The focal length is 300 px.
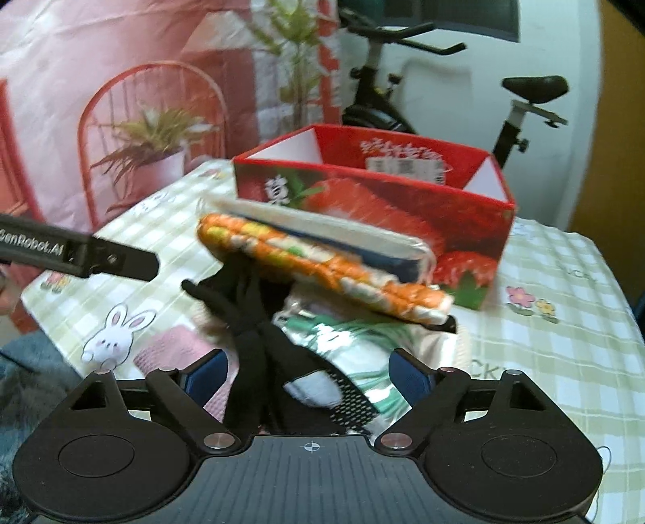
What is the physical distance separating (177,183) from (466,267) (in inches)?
24.53

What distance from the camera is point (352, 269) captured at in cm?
19.1

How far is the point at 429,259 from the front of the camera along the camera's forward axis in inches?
6.59

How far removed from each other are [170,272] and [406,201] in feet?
0.988

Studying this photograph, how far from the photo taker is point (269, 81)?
2.495 feet

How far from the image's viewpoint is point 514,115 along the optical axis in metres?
0.700

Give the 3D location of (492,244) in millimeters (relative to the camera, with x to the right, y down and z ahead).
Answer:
(174, -35, 245)

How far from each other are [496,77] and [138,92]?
1.283 metres

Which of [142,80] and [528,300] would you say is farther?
[142,80]

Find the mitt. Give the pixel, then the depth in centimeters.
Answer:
(323,266), 19.5 centimeters

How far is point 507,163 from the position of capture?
100.8cm

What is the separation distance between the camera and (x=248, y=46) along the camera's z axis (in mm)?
644

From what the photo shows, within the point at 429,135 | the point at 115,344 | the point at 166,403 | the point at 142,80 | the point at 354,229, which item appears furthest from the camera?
the point at 429,135

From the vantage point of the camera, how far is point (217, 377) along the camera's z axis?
116mm

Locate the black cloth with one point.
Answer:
(258, 323)

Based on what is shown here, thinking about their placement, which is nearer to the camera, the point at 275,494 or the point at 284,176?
the point at 275,494

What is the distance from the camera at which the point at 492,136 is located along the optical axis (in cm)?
100.2

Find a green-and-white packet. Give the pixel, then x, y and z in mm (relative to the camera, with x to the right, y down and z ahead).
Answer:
(355, 351), at (34, 51, 215)

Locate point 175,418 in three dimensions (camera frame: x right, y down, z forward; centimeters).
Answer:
(-3.1, 3.3, 6.1)

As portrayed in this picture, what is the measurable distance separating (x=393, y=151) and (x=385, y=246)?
34.1 centimetres
